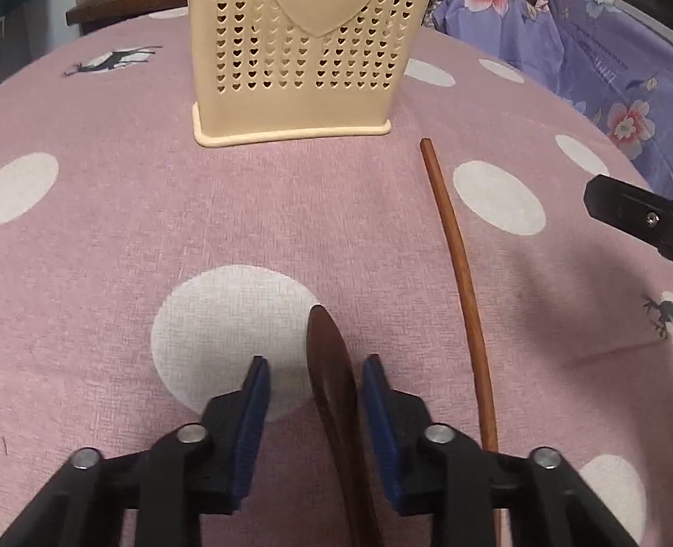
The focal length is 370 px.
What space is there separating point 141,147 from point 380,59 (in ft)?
0.512

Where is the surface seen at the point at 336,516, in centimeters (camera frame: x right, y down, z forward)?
(0.1, 7.9, 10.0)

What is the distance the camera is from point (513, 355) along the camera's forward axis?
0.492 ft

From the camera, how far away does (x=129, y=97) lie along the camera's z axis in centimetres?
23.1

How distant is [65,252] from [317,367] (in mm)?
133

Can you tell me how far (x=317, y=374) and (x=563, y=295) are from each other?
14.9 centimetres

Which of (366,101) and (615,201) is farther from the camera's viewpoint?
(366,101)

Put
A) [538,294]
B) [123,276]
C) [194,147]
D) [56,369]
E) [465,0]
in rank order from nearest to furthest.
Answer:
1. [56,369]
2. [123,276]
3. [538,294]
4. [194,147]
5. [465,0]

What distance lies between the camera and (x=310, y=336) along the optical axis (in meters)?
0.130

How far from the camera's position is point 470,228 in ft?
0.640

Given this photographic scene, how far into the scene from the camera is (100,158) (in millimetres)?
184

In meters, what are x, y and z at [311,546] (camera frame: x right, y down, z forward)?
(-0.007, 0.087, 0.093)

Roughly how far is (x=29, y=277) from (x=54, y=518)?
135 millimetres

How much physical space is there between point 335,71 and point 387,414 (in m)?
0.184

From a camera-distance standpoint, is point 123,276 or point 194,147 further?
point 194,147

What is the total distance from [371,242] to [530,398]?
4.13 inches

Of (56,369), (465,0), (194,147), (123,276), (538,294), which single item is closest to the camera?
(56,369)

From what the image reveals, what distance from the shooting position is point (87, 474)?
5.4 centimetres

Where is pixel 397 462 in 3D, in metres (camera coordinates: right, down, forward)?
(0.014, 0.041, 0.071)

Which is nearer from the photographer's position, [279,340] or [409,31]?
[279,340]

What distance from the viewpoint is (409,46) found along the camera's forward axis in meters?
0.187

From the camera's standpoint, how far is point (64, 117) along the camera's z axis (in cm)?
20.9

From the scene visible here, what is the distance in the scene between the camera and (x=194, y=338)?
131 millimetres
